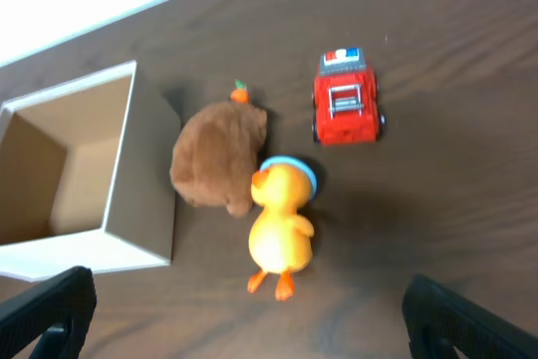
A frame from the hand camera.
1. If this shot were displayed unmirrored, unlike a selfie preview, is the red truck on the left or right of the brown plush?
right
2. After swapping the brown plush with the red truck, is the brown plush on the right or left side of the red truck, as seen by the camera?
right
